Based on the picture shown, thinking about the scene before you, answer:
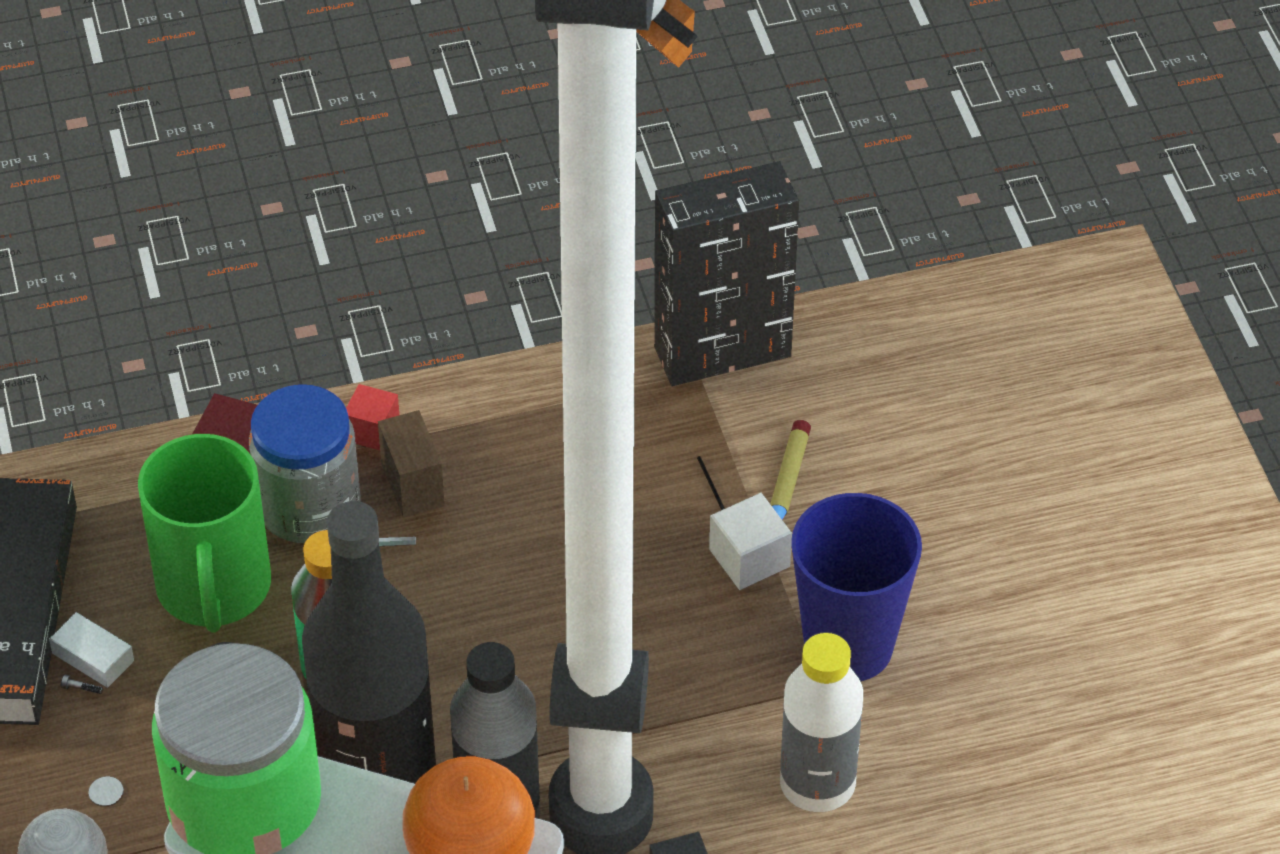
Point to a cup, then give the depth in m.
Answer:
[859,564], 2.376 m

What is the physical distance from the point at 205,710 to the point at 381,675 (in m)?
0.23

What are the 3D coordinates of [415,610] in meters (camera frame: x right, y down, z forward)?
(-0.138, 0.113, 2.173)

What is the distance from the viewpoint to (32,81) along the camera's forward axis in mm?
3870

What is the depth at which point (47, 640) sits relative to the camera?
7.793 ft

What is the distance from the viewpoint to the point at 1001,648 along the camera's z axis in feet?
7.86

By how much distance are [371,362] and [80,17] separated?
2.021ft

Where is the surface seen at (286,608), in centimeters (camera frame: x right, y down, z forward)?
(-24.2, 12.4, 241.5)

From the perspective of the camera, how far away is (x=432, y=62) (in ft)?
12.76

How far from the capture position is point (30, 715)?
234.9 centimetres

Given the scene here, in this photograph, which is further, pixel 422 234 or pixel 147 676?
pixel 422 234

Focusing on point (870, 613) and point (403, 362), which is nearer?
point (870, 613)

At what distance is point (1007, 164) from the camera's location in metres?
3.79

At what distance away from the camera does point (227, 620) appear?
7.886 feet

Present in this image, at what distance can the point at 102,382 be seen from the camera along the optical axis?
11.787 feet

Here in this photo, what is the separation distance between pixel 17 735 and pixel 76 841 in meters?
0.14

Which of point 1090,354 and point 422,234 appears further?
point 422,234

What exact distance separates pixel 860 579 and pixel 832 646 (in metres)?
0.17
